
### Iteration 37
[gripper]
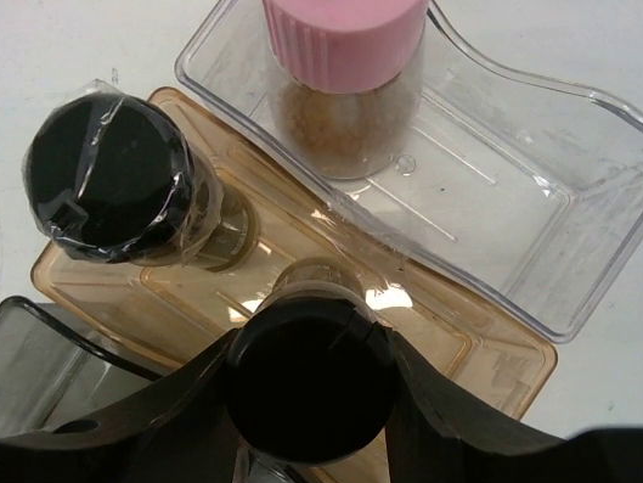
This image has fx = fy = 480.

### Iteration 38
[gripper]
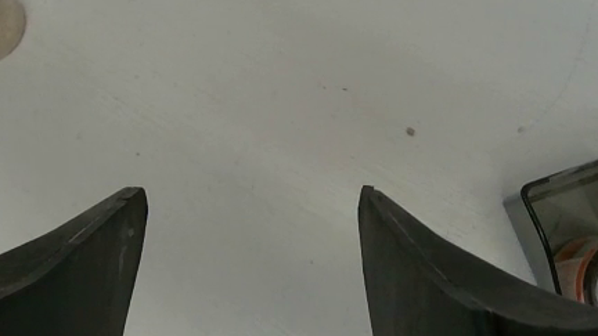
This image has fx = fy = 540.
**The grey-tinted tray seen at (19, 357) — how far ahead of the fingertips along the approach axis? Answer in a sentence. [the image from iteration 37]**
Along the gripper's pointing direction, the grey-tinted tray seen at (19, 357) lies ahead of the fingertips by 9mm.

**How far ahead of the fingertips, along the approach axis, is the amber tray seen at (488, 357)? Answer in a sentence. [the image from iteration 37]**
Along the gripper's pointing direction, the amber tray seen at (488, 357) lies ahead of the fingertips by 22mm.

